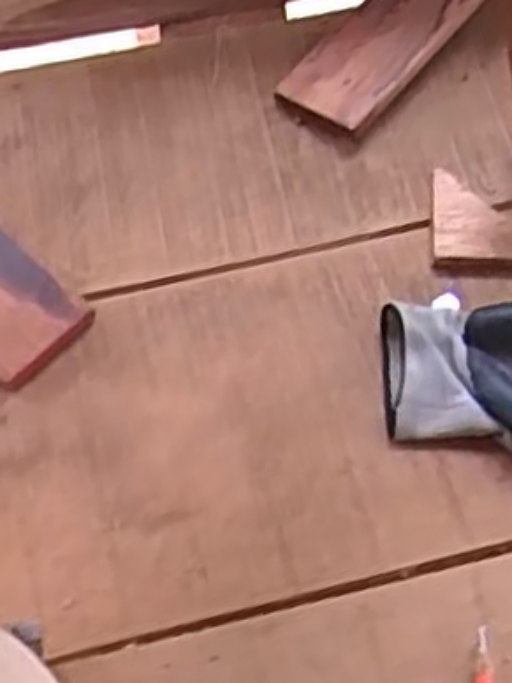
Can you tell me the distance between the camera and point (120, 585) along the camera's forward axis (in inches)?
23.81

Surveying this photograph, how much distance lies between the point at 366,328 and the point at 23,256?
0.21m

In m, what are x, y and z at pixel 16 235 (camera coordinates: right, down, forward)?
(-0.142, -0.064, 0.692)

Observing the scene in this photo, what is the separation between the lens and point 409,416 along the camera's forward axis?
620mm

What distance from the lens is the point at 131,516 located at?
2.021 feet

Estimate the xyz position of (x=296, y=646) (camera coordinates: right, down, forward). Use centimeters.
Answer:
(2.0, 14.9, 58.2)

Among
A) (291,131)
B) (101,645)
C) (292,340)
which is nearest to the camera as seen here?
(101,645)

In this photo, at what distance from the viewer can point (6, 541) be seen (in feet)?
2.04

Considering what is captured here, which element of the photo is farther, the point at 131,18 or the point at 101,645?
the point at 131,18

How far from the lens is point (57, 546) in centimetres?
61.7

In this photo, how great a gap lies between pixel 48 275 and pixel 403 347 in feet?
0.69

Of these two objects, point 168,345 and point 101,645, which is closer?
point 101,645

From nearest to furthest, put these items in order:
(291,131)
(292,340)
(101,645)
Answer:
(101,645) → (292,340) → (291,131)

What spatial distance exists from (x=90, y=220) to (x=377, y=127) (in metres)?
0.19

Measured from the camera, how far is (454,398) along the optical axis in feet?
2.04

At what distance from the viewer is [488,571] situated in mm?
592

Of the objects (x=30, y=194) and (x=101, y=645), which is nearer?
(x=101, y=645)

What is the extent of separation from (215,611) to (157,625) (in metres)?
0.03

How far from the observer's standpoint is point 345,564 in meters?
0.60

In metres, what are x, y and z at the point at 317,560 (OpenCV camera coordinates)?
(0.032, 0.111, 0.600)

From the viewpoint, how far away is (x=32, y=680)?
31.2 cm

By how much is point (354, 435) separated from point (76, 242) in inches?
8.06

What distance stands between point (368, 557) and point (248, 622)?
68mm
